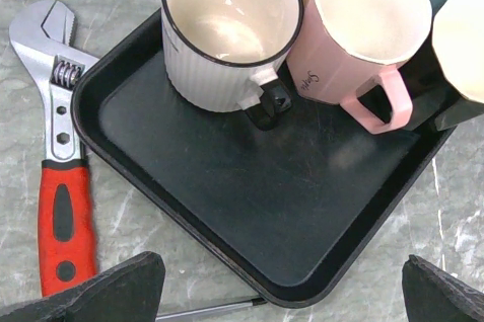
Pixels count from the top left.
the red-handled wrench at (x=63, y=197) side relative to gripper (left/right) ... left
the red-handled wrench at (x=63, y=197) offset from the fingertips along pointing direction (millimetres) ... 117
